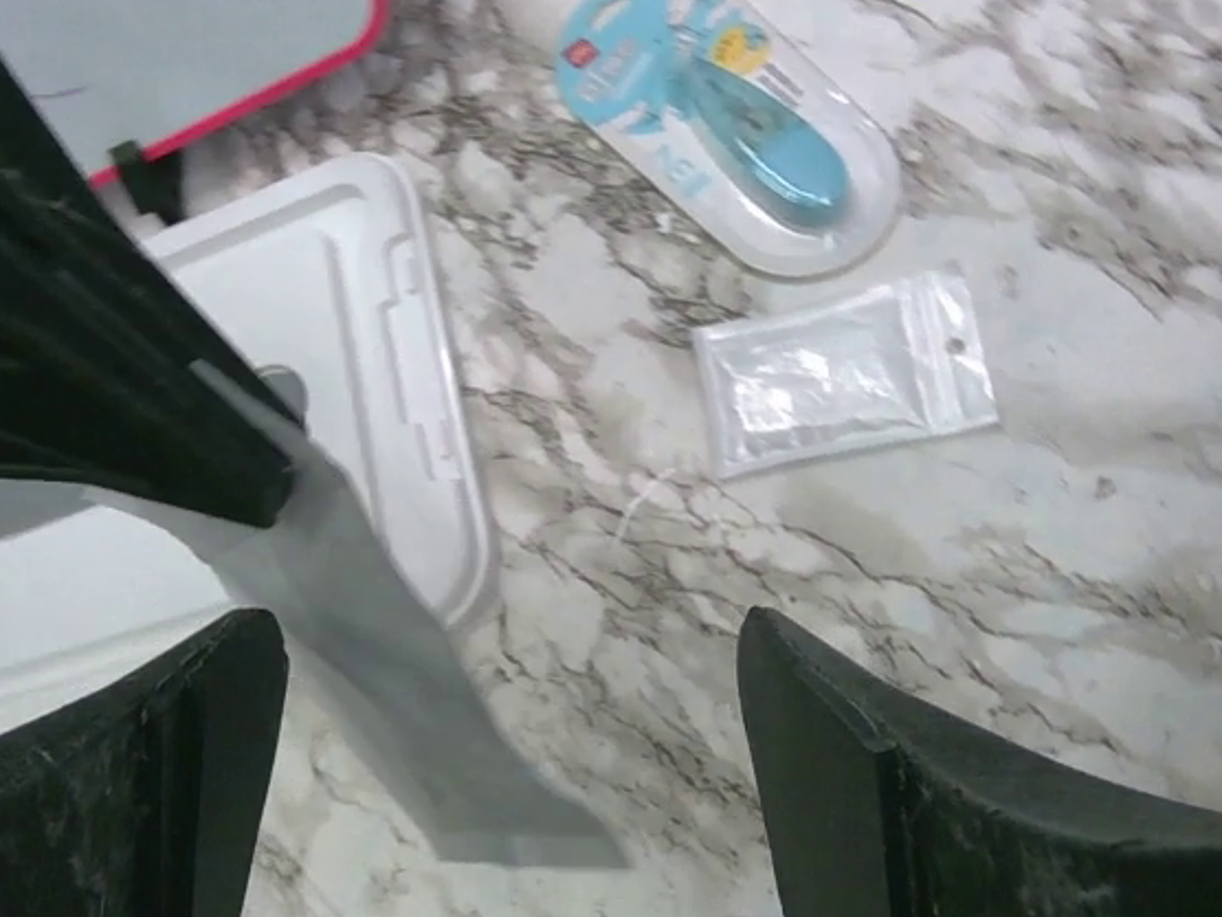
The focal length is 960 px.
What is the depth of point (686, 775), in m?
0.331
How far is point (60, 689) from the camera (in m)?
0.403
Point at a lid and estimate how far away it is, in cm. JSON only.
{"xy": [53, 588], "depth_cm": 41.2}
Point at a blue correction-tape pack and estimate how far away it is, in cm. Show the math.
Pixel: (689, 82)
Edge pixels: (667, 193), (793, 49)
Size in the image = sqrt((793 - 667)^2 + (193 - 49)^2) = 191 px
Actual size: about 7.5 cm
Depth = focal length * actual size / size in the image = 960 * 7.5 / 191 = 37.7 cm
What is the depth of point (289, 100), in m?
0.449
